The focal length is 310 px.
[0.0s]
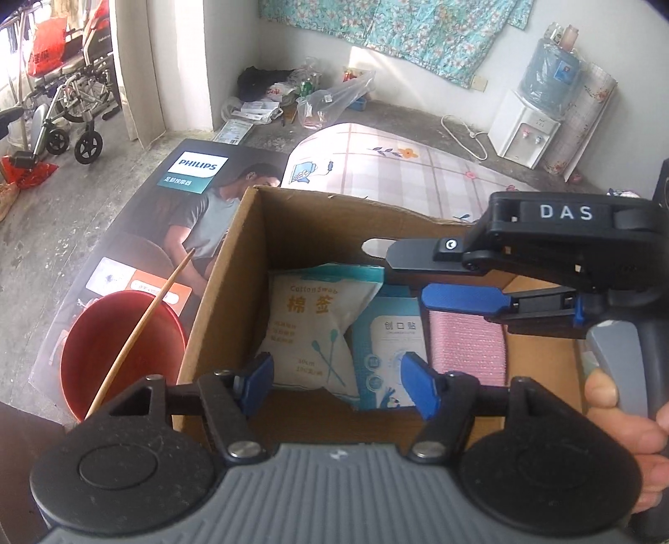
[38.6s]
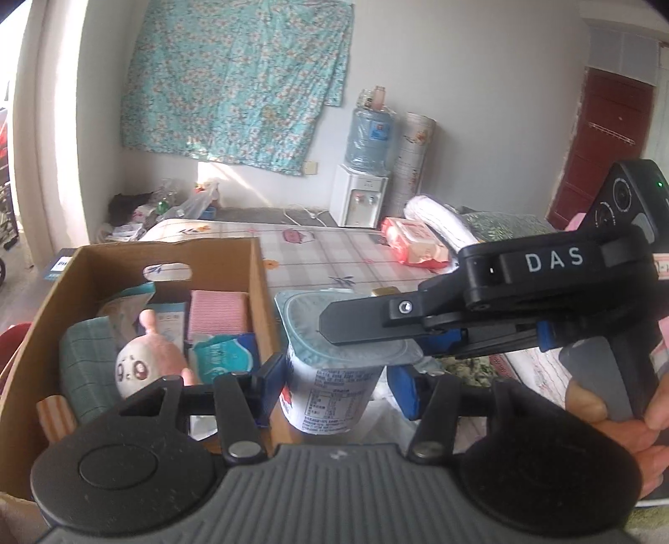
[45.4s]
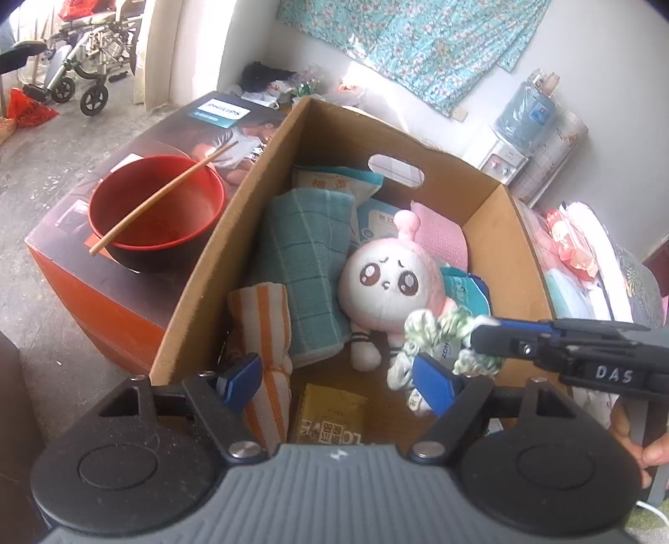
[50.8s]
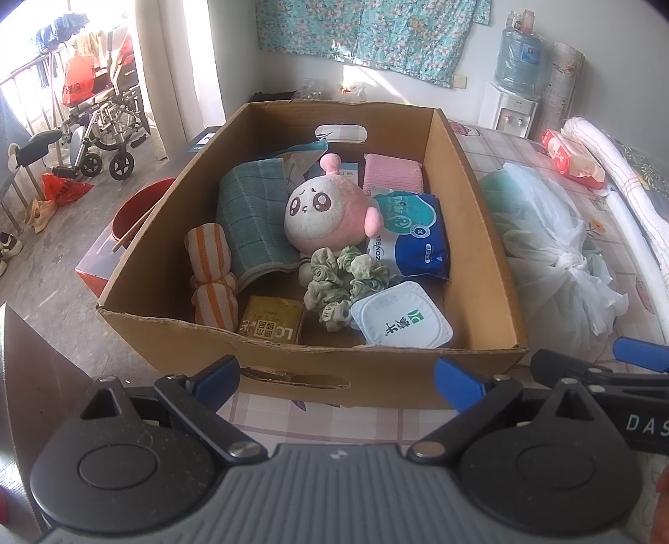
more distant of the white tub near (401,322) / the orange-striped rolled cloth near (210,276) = The orange-striped rolled cloth
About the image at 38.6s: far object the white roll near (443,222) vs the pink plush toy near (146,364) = The white roll
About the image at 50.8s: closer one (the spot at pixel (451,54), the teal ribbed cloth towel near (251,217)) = The teal ribbed cloth towel near (251,217)
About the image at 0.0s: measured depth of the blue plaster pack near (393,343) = 28.7 cm
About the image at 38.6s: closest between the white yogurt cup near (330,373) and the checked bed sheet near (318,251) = The white yogurt cup
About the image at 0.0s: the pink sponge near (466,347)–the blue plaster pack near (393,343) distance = 7.5 cm
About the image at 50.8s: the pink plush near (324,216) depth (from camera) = 29.4 cm
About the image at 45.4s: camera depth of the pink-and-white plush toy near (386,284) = 25.2 cm
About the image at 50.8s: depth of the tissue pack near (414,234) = 30.8 cm
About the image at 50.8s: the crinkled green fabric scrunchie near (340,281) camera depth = 28.4 cm
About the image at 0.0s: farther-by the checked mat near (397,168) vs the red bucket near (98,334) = 20.8 cm
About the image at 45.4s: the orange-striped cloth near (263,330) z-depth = 19.0 cm
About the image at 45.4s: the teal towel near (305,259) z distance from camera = 23.6 cm
